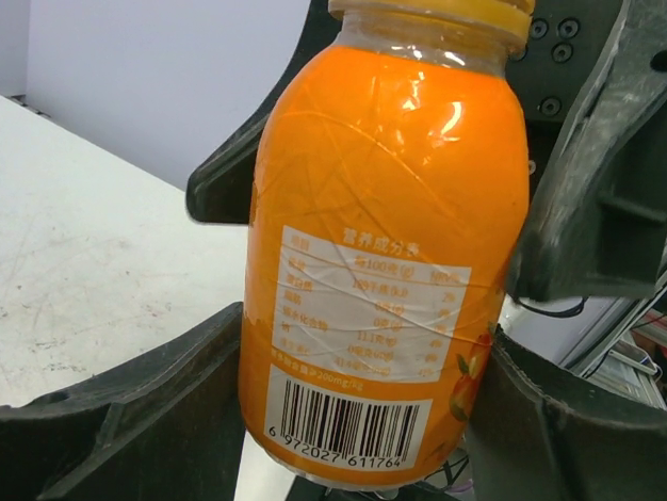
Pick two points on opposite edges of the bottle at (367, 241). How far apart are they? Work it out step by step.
Physical size ≈ 5.3 cm
Edges: (249, 233), (511, 251)
Size in pixels = √((511 − 249)² + (251 − 233)²) = 263 px
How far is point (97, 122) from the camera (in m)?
0.79
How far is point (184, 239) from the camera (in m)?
0.64
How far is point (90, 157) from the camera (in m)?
0.71
